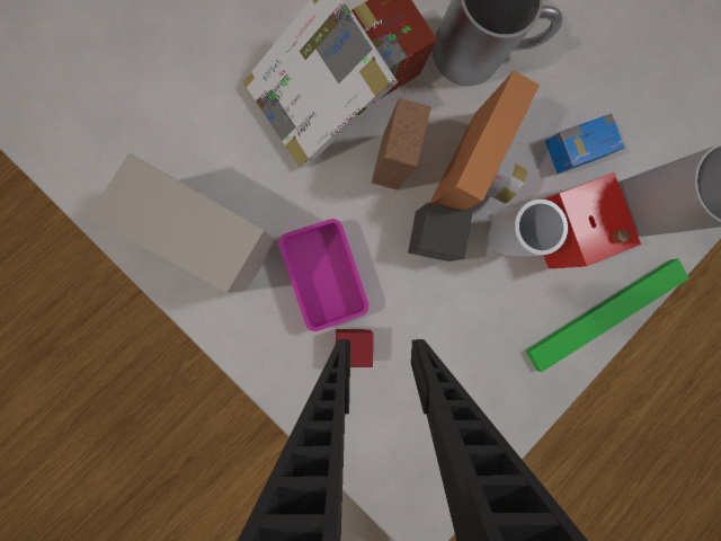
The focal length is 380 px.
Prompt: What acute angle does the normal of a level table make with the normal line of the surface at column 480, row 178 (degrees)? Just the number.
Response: 0

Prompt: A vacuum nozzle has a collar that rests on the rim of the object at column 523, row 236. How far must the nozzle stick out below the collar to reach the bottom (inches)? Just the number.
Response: 2.6

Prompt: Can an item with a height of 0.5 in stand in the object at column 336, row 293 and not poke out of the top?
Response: Yes

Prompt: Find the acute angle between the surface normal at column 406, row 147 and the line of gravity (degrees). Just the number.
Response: 0

